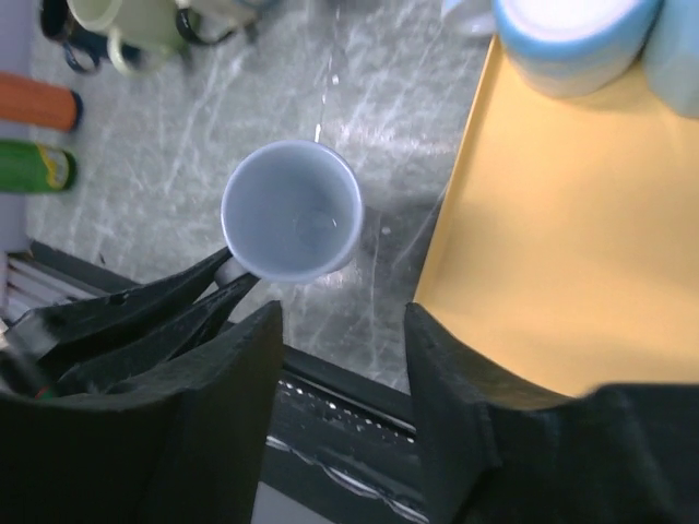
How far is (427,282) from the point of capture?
1.142 feet

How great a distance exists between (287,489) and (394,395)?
165mm

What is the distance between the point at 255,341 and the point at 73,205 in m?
0.607

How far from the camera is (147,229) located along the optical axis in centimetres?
51.5

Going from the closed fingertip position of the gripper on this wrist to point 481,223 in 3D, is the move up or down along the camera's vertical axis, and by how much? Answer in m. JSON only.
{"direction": "up", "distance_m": 0.047}

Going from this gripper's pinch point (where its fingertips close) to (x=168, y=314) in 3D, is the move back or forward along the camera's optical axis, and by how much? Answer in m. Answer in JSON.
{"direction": "forward", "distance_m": 0.085}

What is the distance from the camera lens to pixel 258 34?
1.364ft

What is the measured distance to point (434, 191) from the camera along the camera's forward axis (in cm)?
34.6

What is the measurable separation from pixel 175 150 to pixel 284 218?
0.255m

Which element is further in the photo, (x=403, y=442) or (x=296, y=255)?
(x=403, y=442)

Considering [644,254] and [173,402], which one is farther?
[644,254]

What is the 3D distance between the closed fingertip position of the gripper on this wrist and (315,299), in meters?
0.262

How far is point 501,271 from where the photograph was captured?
32.4 centimetres

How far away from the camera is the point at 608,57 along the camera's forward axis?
0.232 metres

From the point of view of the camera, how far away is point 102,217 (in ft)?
1.823

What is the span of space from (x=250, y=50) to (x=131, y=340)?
12.68 inches

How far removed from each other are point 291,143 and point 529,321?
0.212 metres

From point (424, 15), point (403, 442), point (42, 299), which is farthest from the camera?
point (42, 299)

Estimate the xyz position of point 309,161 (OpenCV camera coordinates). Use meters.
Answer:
(-0.030, -0.062, 0.267)

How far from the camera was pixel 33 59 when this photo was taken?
0.603 m

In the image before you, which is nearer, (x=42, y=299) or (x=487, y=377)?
(x=487, y=377)

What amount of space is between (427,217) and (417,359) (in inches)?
9.85

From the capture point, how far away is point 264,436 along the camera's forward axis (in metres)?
0.121

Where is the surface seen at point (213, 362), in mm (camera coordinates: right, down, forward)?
(-31, 22, 91)

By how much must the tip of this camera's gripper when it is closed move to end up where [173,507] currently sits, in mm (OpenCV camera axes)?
(-25, 22, -80)

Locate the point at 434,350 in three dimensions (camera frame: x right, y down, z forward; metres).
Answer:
(0.017, 0.021, 0.098)

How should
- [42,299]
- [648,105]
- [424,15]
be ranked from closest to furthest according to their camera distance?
[648,105]
[424,15]
[42,299]
